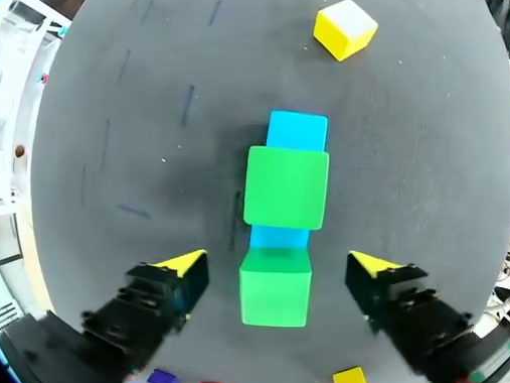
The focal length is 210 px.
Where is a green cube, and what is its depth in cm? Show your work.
Location: (285, 192)
Edge pixels: (245, 184), (326, 191)
Span in the image = √((326 − 245)² + (191 − 184)²) = 81 px
True span ≈ 3.0 cm
Depth = focal length × true span ÷ span in the image = 210 × 3.0 ÷ 81 = 7.8 cm
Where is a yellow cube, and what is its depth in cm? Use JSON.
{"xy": [343, 29], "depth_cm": 10.4}
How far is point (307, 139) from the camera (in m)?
0.11
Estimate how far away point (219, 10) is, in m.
0.14
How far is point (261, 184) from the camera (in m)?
0.08
